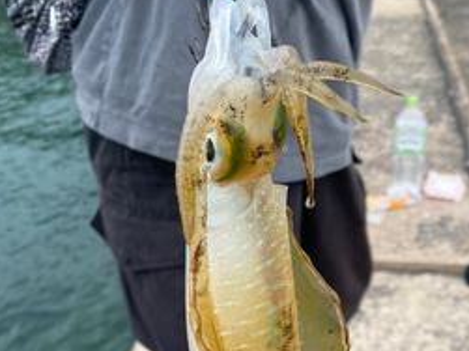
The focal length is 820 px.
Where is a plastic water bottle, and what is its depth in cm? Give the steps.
Location: (408, 152)
Edges: (402, 196), (413, 96)
Size in the image = √((413 − 402)² + (196 − 96)²) = 101 px
True size ≈ 24.3 cm
Distance = focal length × true size / size in the image = 820 × 24.3 / 101 = 197.3 cm
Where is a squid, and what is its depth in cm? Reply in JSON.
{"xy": [255, 245], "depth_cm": 47.1}
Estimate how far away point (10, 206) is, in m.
2.547
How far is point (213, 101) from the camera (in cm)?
44.3
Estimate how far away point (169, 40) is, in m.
0.723
